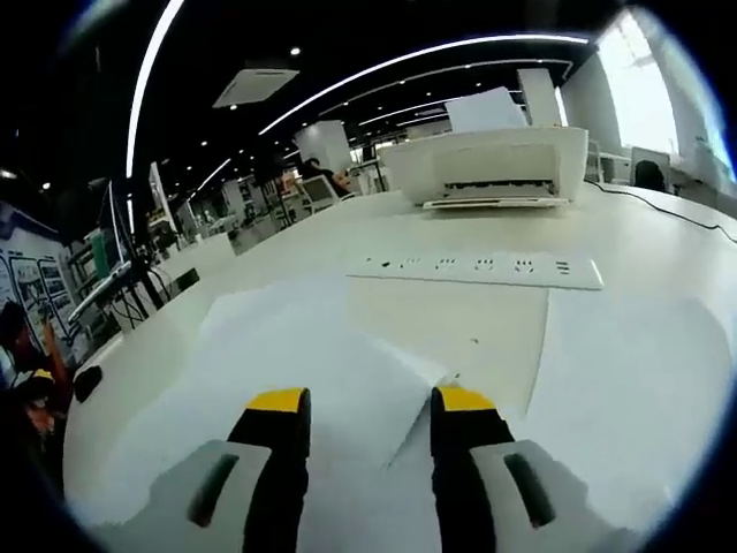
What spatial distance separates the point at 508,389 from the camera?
0.342ft

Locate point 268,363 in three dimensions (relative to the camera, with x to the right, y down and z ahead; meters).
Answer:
(-0.082, 0.068, 0.177)

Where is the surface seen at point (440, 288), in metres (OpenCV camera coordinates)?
(0.063, 0.008, 0.211)

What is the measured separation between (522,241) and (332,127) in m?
6.071

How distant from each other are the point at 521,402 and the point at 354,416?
0.090m

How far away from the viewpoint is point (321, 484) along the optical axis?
8.4 cm

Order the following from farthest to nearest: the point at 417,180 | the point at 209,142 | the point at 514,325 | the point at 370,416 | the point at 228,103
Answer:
the point at 209,142 → the point at 228,103 → the point at 417,180 → the point at 514,325 → the point at 370,416

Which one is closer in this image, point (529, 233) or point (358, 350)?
point (358, 350)

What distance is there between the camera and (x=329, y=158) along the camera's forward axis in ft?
16.950

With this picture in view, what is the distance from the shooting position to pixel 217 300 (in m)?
0.337

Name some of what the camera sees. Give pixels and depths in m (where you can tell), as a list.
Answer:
- white printer (489, 161): 0.390 m
- dark cable (668, 210)
- white power strip (478, 269): 0.221 m
- top sheet (311, 357): 0.174 m

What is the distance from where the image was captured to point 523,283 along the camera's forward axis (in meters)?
0.179

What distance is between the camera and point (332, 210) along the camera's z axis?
0.797m

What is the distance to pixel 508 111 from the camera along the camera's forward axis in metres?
0.479

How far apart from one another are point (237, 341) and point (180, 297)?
38.5cm

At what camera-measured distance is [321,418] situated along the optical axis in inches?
4.80

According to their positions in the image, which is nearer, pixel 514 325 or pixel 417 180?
pixel 514 325

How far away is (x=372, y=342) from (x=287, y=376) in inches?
2.67
